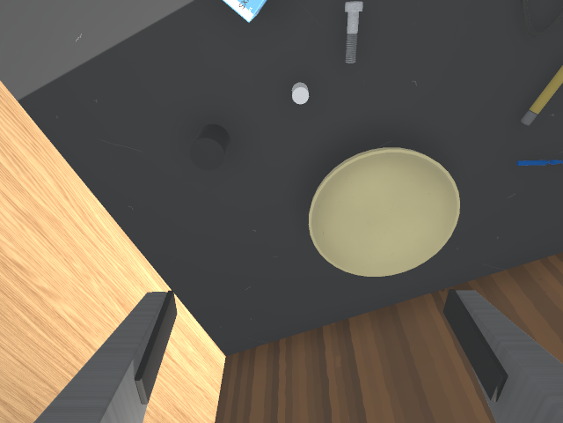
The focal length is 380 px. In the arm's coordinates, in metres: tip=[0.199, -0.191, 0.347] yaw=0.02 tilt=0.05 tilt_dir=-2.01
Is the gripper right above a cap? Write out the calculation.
Cap: pixel (300, 92)
Spot straight below the gripper: (294, 82)
Offset right in the image: about 0.006 m
Offset up in the image: about -0.005 m
Image right, in the arm's axes = (cos(yaw), sin(yaw)) = (cos(0.02), sin(0.02)) = (1.000, 0.020)
Image up, in the arm's axes = (-sin(yaw), cos(yaw)) = (-0.020, 1.000)
Move = offset right * image right + offset up * image up = 0.006 * (1.000, 0.020) + (-0.005) * (-0.020, 1.000) = (0.006, -0.005) m
Goal = tip + move = (0.199, -0.191) + (0.006, -0.005) = (0.205, -0.196) m
Distance to move = sqrt(0.006^2 + (-0.005)^2) = 0.008 m
Lined up (within 0.02 m)? 0.008 < 0.02, so yes
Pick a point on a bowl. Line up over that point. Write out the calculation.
Bowl: pixel (383, 211)
Spot straight below the gripper: (294, 82)
Offset right in the image: about 0.109 m
Offset up in the image: about -0.147 m
Image right, in the arm's axes = (cos(yaw), sin(yaw)) = (cos(0.02), sin(0.02)) = (1.000, 0.020)
Image up, in the arm's axes = (-sin(yaw), cos(yaw)) = (-0.020, 1.000)
Move = offset right * image right + offset up * image up = 0.109 * (1.000, 0.020) + (-0.147) * (-0.020, 1.000) = (0.112, -0.145) m
Goal = tip + move = (0.199, -0.191) + (0.112, -0.145) = (0.311, -0.336) m
Distance to move = sqrt(0.112^2 + (-0.145)^2) = 0.183 m
Already lined up (within 0.02 m)? 0.183 >= 0.02, so no
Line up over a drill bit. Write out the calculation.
Drill bit: pixel (537, 162)
Spot straight below the gripper: (294, 82)
Offset right in the image: about 0.267 m
Offset up in the image: about -0.081 m
Image right, in the arm's axes = (cos(yaw), sin(yaw)) = (cos(0.02), sin(0.02)) = (1.000, 0.020)
Image up, in the arm's axes = (-sin(yaw), cos(yaw)) = (-0.020, 1.000)
Move = offset right * image right + offset up * image up = 0.267 * (1.000, 0.020) + (-0.081) * (-0.020, 1.000) = (0.269, -0.076) m
Goal = tip + move = (0.199, -0.191) + (0.269, -0.076) = (0.468, -0.267) m
Distance to move = sqrt(0.269^2 + (-0.076)^2) = 0.280 m
Already lined up (within 0.02 m)? 0.280 >= 0.02, so no
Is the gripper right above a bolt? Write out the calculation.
Bolt: pixel (352, 28)
Spot straight below the gripper: (294, 82)
Offset right in the image: about 0.050 m
Offset up in the image: about 0.049 m
Image right, in the arm's axes = (cos(yaw), sin(yaw)) = (cos(0.02), sin(0.02)) = (1.000, 0.020)
Image up, in the arm's axes = (-sin(yaw), cos(yaw)) = (-0.020, 1.000)
Move = offset right * image right + offset up * image up = 0.050 * (1.000, 0.020) + 0.049 * (-0.020, 1.000) = (0.049, 0.050) m
Goal = tip + move = (0.199, -0.191) + (0.049, 0.050) = (0.248, -0.141) m
Distance to move = sqrt(0.049^2 + 0.050^2) = 0.070 m
Lined up (within 0.02 m)? 0.070 >= 0.02, so no
